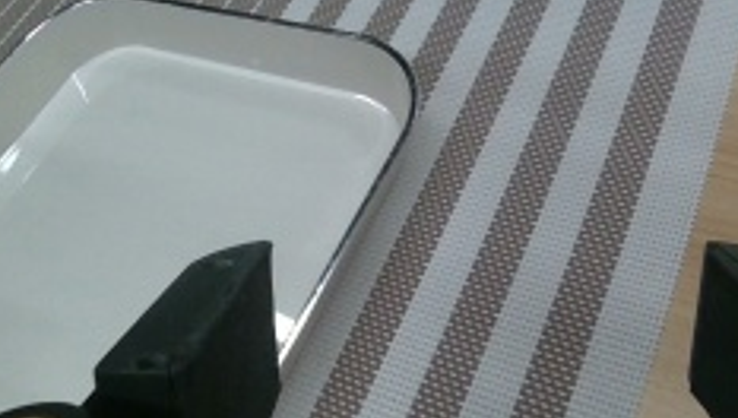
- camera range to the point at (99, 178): 23 cm
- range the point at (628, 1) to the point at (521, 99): 5 cm
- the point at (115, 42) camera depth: 26 cm
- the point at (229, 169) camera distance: 21 cm
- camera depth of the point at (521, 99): 20 cm
